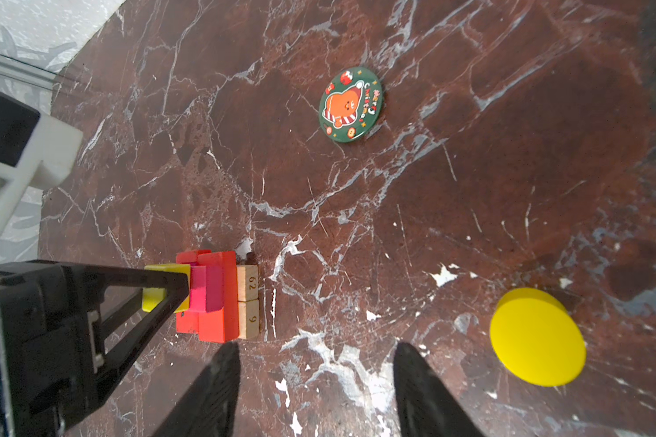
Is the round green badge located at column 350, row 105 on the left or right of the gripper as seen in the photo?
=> I'm going with right.
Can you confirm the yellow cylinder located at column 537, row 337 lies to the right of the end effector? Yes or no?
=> Yes.
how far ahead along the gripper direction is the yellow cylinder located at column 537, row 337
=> The yellow cylinder located at column 537, row 337: 1.6 cm.
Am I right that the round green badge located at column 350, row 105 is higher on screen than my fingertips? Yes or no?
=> Yes.
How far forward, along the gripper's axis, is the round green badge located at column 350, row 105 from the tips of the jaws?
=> Around 14.1 cm forward.
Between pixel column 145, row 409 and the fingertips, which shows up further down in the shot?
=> Pixel column 145, row 409 is further down in the shot.
